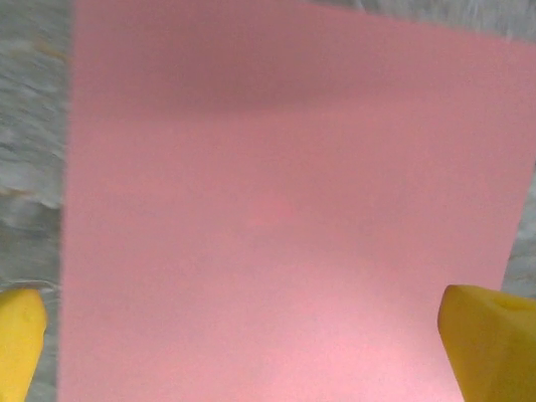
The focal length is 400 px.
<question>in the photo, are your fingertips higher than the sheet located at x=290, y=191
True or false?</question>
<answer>False.</answer>
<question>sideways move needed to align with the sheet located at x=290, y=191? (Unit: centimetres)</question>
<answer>The arm's lateral step to align the jaws with the sheet is 2.0 cm right.</answer>
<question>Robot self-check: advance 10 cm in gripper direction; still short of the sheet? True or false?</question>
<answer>false</answer>
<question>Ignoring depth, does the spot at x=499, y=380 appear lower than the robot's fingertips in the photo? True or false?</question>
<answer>True.</answer>
